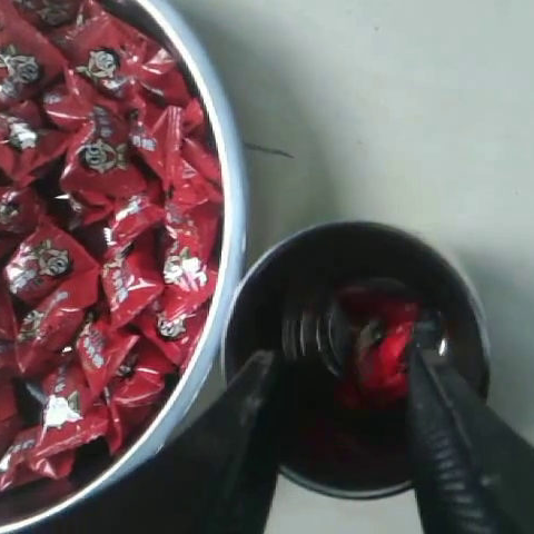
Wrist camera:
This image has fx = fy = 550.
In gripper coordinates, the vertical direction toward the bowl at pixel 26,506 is down.
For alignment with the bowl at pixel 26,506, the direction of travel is left.
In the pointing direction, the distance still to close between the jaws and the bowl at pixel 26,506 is 5.1 cm.
